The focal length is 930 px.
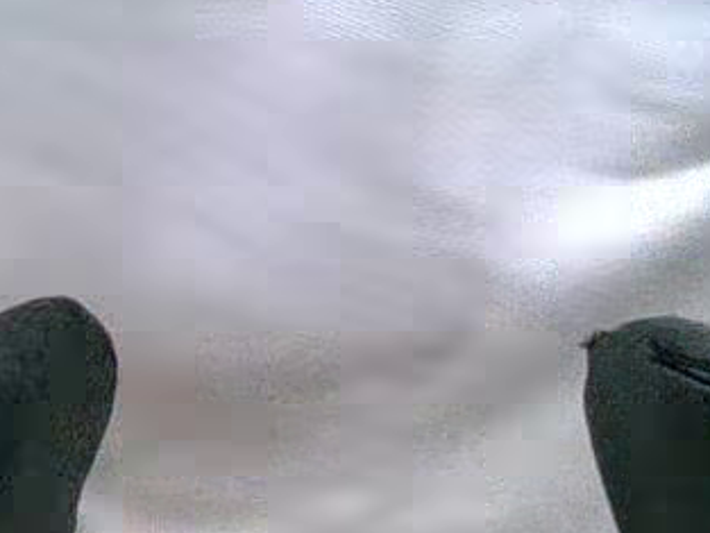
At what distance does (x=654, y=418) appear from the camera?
9.0 cm

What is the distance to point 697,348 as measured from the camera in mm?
88

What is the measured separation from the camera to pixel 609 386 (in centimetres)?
9.9

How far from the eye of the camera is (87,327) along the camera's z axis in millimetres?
97

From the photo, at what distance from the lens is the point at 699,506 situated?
0.081 meters
